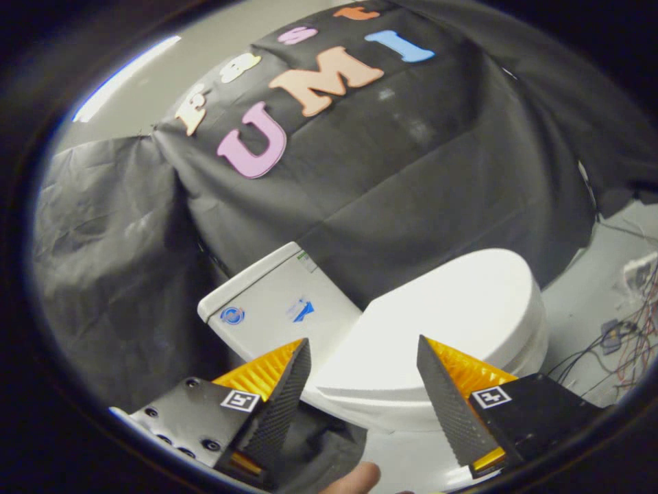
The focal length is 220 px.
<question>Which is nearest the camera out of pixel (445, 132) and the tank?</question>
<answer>the tank</answer>
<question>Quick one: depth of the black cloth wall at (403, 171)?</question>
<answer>roughly 63.8 cm</answer>
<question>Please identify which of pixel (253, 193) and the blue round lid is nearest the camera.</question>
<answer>not in view</answer>
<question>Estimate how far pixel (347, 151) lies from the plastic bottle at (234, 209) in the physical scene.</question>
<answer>not visible</answer>
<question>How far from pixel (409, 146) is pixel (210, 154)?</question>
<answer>roughly 82.7 cm</answer>
